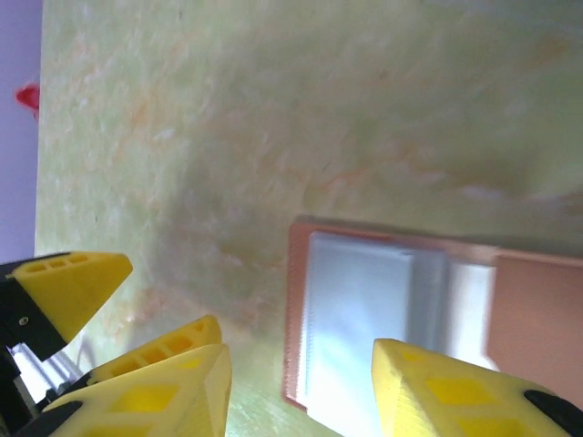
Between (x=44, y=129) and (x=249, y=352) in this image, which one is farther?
(x=44, y=129)

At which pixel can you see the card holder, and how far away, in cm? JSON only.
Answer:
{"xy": [364, 319], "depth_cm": 16.9}

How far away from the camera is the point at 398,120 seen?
0.17 m

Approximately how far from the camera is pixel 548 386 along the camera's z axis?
12.9cm

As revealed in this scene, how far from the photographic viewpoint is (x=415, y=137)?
0.524ft

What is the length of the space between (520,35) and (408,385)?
0.454 feet

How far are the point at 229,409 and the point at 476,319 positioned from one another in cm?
18.0

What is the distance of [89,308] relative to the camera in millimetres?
228

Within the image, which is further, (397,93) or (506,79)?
(397,93)

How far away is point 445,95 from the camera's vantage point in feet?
0.50

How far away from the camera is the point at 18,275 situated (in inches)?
7.82

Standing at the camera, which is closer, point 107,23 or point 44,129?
point 107,23

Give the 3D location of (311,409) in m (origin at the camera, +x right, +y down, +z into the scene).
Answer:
(0.010, 0.104, 0.192)

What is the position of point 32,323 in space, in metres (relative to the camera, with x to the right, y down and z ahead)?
(-0.154, 0.061, 0.206)

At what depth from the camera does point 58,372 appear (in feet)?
1.44

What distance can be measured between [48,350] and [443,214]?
0.786ft

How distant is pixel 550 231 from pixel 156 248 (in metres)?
0.27

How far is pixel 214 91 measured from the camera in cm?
24.4
